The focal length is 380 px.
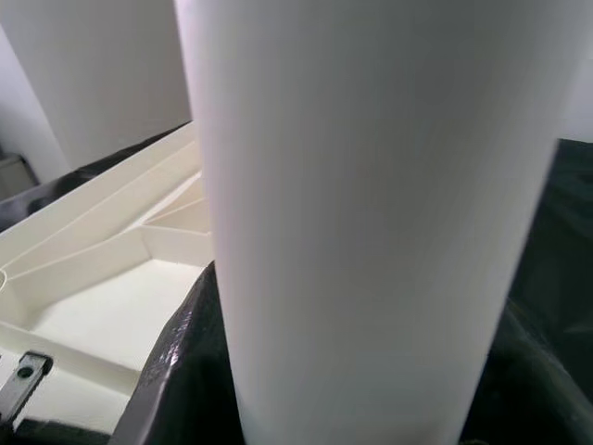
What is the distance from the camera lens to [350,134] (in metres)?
0.04

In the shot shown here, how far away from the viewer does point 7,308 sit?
234 mm

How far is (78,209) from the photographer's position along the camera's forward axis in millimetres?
349

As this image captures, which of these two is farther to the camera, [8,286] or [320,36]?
[8,286]

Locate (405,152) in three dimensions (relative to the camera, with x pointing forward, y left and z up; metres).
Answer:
(0.043, -0.012, 0.007)

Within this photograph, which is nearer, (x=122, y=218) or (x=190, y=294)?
(x=190, y=294)

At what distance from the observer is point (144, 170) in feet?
1.38

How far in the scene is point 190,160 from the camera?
0.44 m

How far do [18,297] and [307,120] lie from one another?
282mm

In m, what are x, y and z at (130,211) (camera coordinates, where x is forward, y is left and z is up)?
(0.345, 0.154, 0.005)

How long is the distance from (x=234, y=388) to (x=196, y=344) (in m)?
0.01

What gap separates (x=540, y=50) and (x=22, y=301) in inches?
11.80

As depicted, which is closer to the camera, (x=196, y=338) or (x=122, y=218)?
(x=196, y=338)

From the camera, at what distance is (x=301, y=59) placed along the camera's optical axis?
4.0 cm

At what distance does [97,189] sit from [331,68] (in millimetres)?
393

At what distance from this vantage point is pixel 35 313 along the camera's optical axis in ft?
0.79

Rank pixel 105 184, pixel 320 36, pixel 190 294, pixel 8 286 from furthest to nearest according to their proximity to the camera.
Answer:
pixel 105 184 → pixel 8 286 → pixel 190 294 → pixel 320 36

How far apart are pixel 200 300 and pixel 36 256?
0.29 metres

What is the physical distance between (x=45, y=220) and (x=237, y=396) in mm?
342

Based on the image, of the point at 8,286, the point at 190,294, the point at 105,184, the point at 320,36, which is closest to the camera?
the point at 320,36

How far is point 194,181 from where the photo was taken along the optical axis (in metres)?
0.39

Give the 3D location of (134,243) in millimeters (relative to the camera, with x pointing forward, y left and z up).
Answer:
(299, 130, -20)

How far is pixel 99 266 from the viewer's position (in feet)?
0.92
